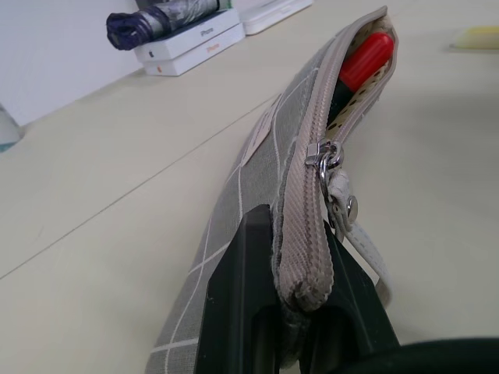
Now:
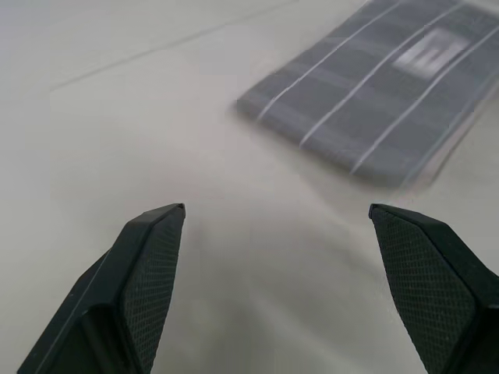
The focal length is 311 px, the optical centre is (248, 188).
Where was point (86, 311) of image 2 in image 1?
on the gripper
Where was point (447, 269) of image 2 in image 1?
on the gripper
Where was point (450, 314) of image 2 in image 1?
on the gripper
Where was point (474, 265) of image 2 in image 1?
on the gripper
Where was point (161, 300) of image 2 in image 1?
on the gripper
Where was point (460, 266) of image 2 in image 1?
on the gripper
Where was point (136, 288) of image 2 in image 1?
on the gripper
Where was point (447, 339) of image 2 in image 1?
on the gripper
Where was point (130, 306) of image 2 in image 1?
on the gripper
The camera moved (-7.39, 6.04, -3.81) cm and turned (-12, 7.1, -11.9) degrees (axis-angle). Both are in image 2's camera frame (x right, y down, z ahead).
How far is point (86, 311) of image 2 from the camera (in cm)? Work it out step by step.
In image 1: it moves with the camera, so can't triangulate
Depth ≈ 5.6 cm
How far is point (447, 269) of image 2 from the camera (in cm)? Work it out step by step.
In image 1: it moves with the camera, so can't triangulate
Depth ≈ 6.4 cm
